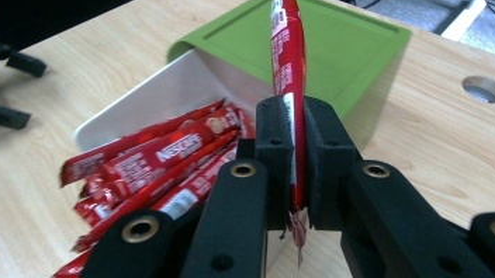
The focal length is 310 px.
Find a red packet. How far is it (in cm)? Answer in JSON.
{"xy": [80, 166], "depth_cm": 19.9}
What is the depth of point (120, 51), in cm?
45.3
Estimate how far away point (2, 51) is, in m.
0.377
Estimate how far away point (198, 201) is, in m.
0.198
